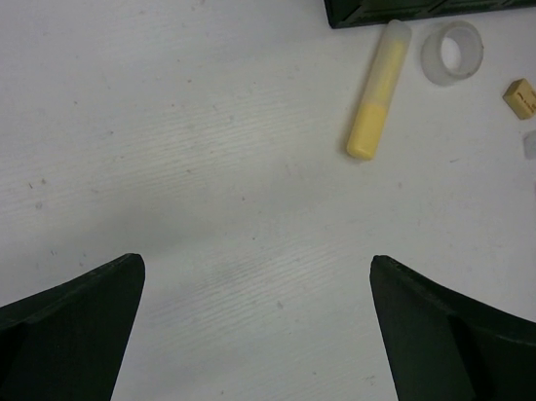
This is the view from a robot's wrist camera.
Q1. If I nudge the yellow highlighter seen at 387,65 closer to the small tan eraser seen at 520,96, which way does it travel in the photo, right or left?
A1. right

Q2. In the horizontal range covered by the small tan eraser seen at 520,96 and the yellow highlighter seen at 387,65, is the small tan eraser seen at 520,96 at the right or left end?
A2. right

